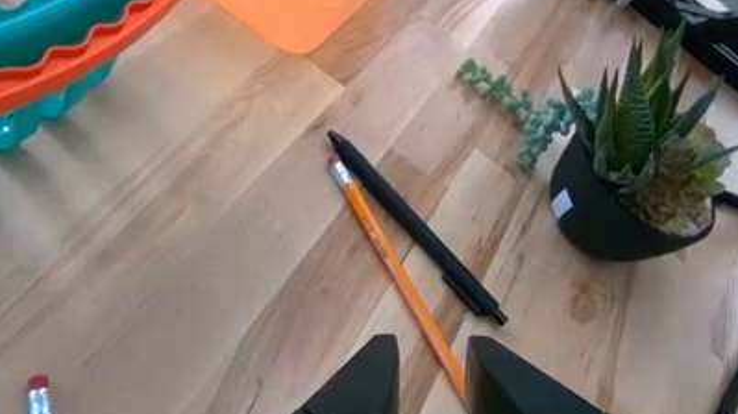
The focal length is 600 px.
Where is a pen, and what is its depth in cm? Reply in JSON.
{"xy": [459, 278], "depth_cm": 33.5}
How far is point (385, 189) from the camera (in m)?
0.344
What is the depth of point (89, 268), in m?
0.256
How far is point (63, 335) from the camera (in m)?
0.238
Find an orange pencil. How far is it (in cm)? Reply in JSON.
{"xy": [409, 292], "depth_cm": 31.8}
